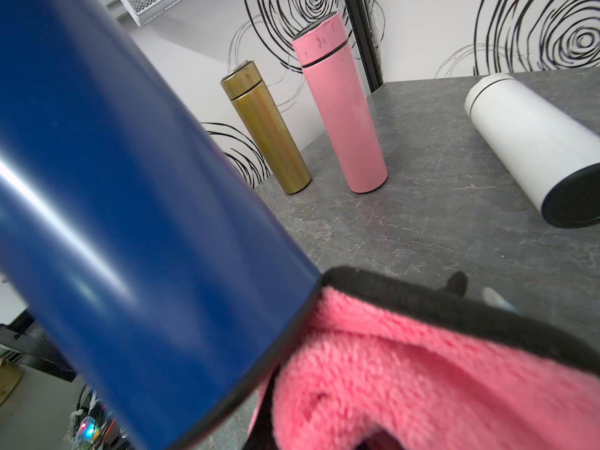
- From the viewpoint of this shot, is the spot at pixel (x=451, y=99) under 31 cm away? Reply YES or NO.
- NO
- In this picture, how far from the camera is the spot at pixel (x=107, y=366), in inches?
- 2.5 in
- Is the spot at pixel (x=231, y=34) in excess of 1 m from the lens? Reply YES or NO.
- NO
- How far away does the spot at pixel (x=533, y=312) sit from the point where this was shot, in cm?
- 19.8 cm
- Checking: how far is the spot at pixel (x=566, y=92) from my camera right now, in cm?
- 34.0 cm
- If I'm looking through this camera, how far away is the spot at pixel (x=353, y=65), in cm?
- 30.9 cm
